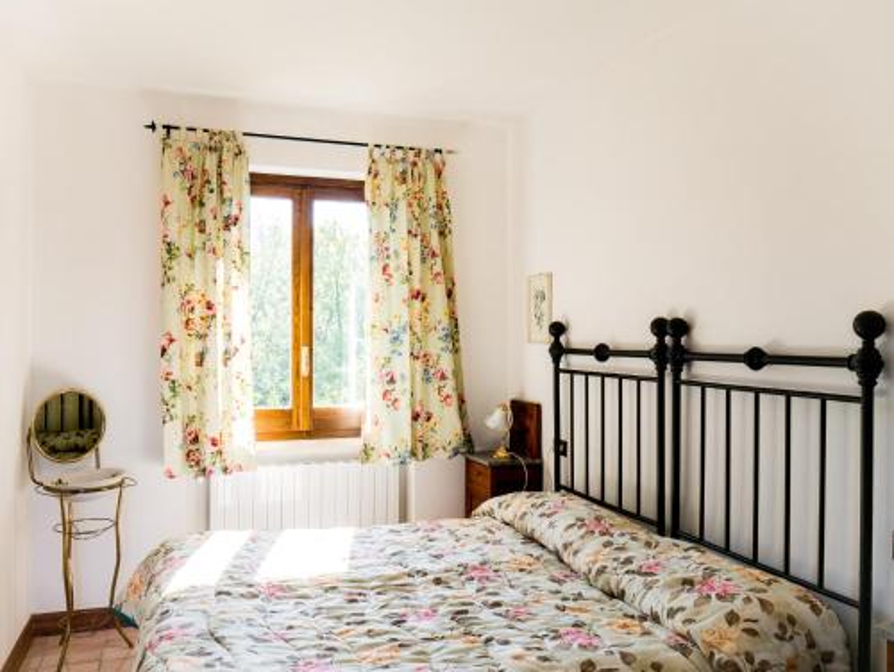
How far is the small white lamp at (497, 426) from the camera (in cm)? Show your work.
Opposite edges: (500, 403), (500, 459)
Physical size ~ 28.3 cm
Size in pixels = 459 - 403 = 56 px
Focal length ~ 740 px
Distance = focal length * physical size / size in pixels = 740 * 28.3 / 56 = 374.0 cm
